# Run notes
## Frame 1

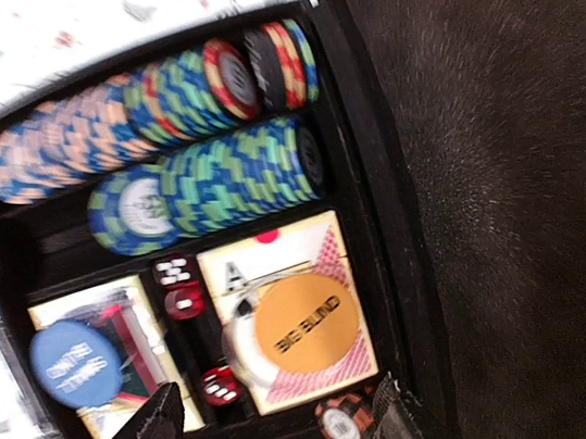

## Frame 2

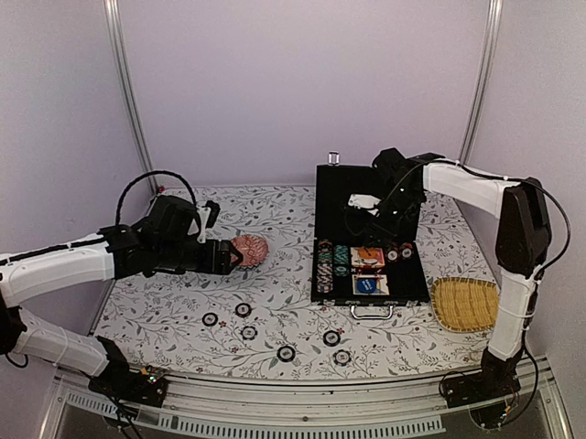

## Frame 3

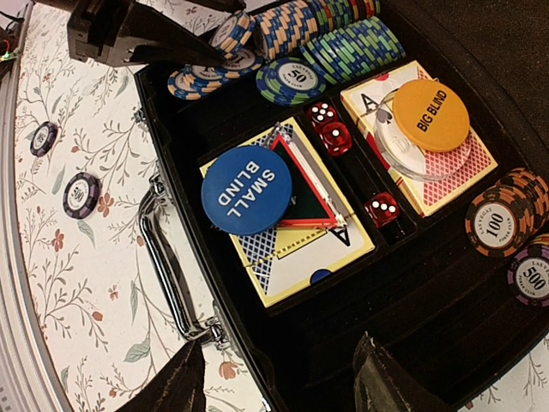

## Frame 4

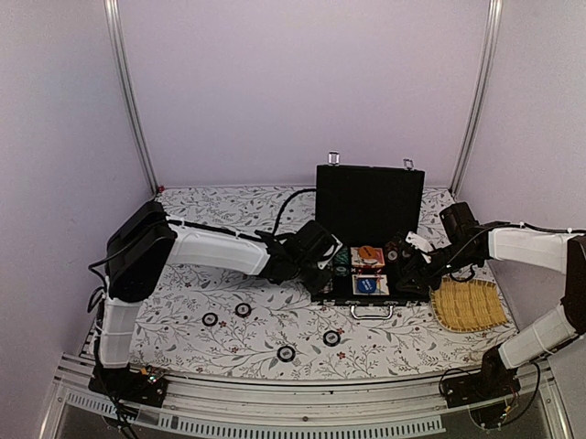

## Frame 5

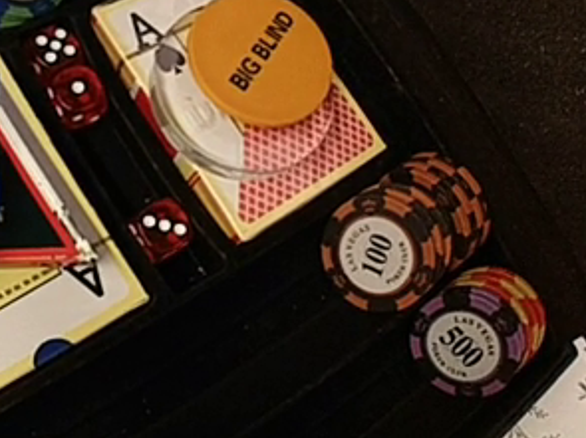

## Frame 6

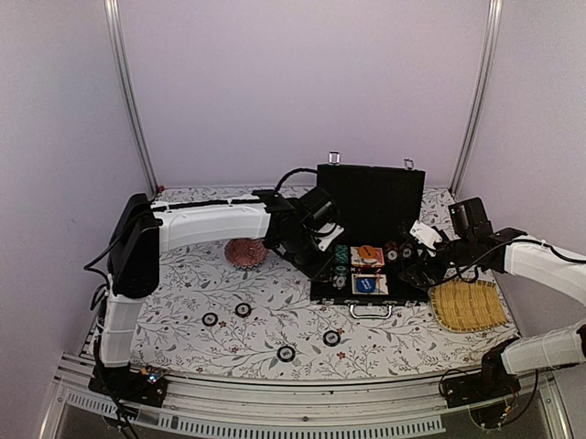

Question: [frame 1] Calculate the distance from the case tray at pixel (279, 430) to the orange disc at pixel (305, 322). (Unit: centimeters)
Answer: 9.0 cm.

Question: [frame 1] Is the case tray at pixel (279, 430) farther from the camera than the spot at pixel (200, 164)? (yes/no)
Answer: Yes.

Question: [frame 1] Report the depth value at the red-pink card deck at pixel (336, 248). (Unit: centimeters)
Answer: 17.2 cm.

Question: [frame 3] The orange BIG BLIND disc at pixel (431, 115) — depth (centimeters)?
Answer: 14.4 cm.

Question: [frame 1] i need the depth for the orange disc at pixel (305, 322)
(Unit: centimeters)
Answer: 16.0 cm.

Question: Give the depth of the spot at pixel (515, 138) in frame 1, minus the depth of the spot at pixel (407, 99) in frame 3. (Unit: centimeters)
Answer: -3.9 cm.

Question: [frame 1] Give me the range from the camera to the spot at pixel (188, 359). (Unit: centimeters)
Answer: 17.6 cm.

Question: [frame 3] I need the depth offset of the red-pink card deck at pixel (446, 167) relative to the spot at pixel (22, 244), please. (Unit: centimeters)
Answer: -6.9 cm.

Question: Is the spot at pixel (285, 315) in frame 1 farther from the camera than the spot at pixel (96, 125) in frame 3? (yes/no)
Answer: No.

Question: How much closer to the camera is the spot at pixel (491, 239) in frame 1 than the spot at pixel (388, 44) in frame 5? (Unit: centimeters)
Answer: 10.0 cm.

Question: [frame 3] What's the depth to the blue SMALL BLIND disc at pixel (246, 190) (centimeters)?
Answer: 14.7 cm.

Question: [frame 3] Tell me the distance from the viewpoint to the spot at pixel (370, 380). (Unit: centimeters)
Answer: 7.7 cm.

